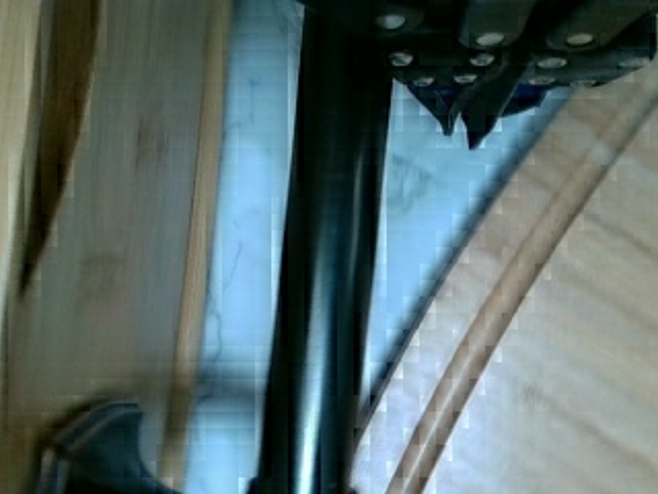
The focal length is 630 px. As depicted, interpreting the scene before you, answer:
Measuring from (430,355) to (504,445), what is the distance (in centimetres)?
3.6

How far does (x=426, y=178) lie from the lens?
21.5 centimetres

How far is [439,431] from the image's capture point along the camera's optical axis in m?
0.20

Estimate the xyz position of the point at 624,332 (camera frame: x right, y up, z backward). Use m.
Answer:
(0.094, -0.027, -0.202)

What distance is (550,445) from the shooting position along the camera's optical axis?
0.660 feet

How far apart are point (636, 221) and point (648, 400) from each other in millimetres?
57

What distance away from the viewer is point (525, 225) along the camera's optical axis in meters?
0.21

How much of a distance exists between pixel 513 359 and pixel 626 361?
0.116 ft

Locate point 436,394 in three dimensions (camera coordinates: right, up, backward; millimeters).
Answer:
(35, -47, -204)

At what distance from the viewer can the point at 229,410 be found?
21.4 centimetres

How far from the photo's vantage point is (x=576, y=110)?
0.21m

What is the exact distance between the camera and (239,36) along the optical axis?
22.2 centimetres

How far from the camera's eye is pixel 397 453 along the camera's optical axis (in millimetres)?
203

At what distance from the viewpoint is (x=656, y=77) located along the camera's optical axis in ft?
0.66

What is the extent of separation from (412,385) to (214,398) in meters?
0.07

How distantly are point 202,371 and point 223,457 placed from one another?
1.15 inches

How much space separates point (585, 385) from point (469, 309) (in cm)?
4.3

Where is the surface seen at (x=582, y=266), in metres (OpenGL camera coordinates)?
(0.082, -0.006, -0.204)
